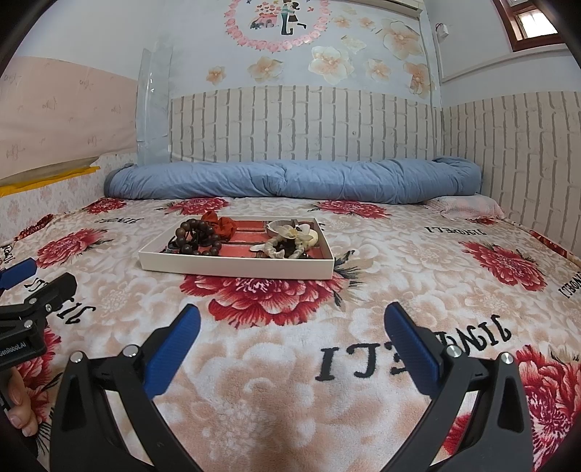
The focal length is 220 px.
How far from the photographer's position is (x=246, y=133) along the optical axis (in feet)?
4.042

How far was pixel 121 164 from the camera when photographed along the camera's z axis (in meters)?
1.033

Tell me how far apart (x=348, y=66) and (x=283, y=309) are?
4.735ft

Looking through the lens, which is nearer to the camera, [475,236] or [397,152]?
[475,236]

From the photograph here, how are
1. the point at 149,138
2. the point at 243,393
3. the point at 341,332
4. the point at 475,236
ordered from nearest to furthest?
the point at 243,393 → the point at 341,332 → the point at 475,236 → the point at 149,138

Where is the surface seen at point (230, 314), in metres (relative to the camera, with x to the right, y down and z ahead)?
(-0.075, 0.094, 0.258)

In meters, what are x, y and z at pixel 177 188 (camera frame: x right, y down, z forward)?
(-0.516, -0.222, 0.901)

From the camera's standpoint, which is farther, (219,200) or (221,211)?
(219,200)

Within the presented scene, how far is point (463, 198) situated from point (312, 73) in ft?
3.574

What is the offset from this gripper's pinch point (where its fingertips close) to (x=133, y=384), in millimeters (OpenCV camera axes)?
(-48, 7, -87)

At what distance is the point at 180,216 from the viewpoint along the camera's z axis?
659 mm

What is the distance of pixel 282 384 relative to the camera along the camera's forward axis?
167 millimetres

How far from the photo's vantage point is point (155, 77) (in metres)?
1.042

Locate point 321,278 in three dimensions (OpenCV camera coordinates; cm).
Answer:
(4.8, 6.3, 34.2)

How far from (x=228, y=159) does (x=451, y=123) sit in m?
1.471

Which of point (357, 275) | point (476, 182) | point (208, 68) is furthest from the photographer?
point (208, 68)

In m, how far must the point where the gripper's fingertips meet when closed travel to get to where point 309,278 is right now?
0.214

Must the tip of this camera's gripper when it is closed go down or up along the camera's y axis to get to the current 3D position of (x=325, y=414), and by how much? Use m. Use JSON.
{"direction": "down", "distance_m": 0.102}

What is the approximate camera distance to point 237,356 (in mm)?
198

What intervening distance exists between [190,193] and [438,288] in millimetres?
958

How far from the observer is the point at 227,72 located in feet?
3.551

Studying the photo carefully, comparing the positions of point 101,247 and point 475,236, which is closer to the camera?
point 101,247

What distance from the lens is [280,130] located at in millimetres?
1225

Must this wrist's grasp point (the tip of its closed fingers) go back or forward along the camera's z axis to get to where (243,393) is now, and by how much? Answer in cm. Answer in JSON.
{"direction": "forward", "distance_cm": 2.6}

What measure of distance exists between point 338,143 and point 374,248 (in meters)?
1.002

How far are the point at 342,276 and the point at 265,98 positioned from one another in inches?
48.14

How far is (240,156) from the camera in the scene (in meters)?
1.284
